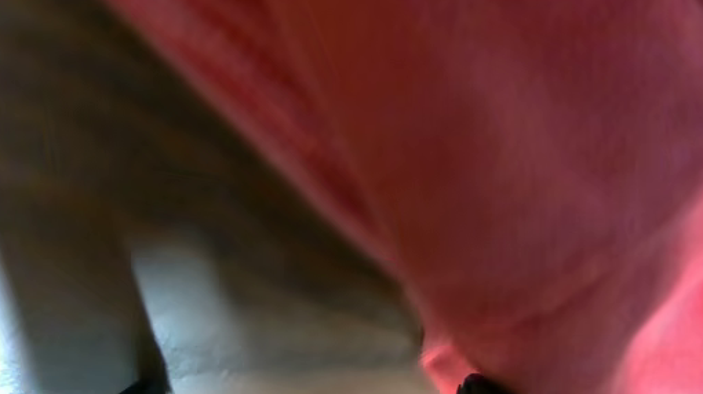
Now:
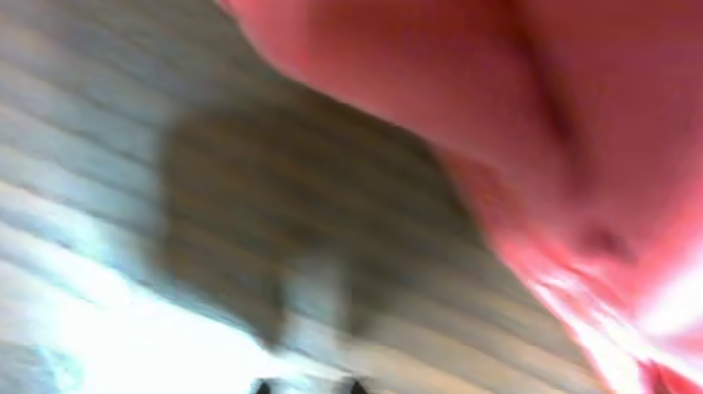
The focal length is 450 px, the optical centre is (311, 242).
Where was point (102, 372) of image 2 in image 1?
out of view
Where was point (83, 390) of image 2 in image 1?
out of view
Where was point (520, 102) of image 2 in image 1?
out of view
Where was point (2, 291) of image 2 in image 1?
out of view
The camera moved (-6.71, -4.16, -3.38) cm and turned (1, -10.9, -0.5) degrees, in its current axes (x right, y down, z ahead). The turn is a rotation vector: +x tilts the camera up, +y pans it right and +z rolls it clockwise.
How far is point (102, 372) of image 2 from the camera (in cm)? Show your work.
Same point in image 1: out of view, so can't triangulate
Estimated depth ≈ 10.3 cm
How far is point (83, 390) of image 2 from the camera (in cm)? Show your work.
Same point in image 1: out of view, so can't triangulate
Estimated depth ≈ 10.4 cm
